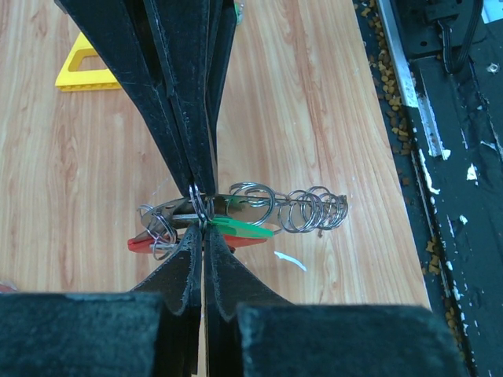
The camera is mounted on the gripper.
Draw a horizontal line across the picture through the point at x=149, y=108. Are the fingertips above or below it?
below
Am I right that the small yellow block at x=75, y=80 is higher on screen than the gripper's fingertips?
yes
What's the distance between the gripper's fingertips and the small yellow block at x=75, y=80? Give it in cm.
37.9 cm
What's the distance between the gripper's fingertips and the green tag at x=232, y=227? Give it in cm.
1.3 cm
